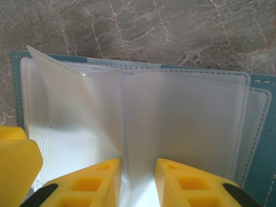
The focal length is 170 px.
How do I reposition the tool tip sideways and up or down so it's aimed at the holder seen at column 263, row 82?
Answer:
right by 49 mm, up by 50 mm
